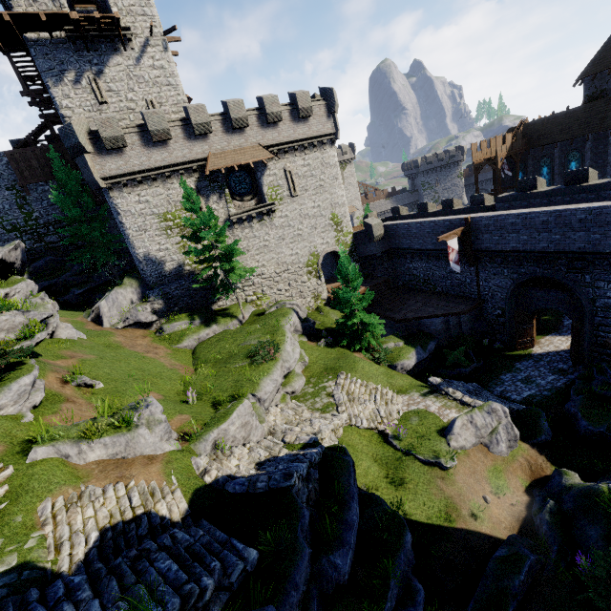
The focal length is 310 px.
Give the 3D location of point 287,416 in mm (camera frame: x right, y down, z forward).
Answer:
(-902, 5677, 15594)

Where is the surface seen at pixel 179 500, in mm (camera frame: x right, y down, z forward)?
(-3480, 5412, 8469)

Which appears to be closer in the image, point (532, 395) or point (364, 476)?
point (364, 476)

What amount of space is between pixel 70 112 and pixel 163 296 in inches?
634

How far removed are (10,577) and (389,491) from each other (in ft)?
40.0

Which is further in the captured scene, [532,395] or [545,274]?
[545,274]

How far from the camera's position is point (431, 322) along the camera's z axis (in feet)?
82.7

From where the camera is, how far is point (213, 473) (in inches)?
376

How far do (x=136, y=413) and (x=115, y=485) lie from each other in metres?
2.41

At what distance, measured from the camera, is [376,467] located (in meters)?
14.0

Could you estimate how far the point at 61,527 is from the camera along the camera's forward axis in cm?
686

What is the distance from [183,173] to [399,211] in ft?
76.3

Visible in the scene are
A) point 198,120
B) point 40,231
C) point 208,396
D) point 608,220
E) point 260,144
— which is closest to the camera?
point 208,396

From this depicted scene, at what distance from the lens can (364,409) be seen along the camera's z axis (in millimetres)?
16875

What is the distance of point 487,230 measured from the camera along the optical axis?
2261 centimetres

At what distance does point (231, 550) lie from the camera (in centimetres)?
687

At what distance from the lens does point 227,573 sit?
6238 mm

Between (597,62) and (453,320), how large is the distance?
117 feet

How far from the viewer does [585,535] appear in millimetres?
10227

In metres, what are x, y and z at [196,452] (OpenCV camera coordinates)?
(-3.85, 5.20, 10.77)

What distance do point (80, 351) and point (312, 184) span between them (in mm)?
22158

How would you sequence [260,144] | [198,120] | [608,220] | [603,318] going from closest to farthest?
1. [608,220]
2. [603,318]
3. [198,120]
4. [260,144]

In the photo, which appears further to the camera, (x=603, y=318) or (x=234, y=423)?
(x=603, y=318)
